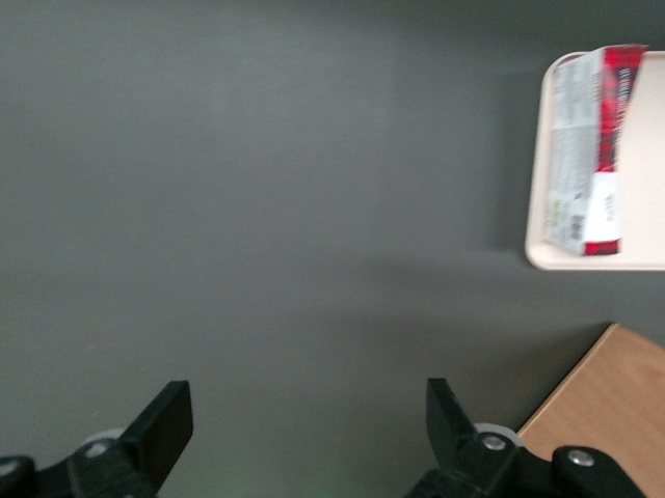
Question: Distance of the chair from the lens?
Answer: Not in this picture.

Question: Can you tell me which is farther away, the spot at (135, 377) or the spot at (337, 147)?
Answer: The spot at (135, 377).

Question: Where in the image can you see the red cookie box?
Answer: (586, 156)

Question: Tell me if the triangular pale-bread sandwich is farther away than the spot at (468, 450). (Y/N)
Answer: Not visible.

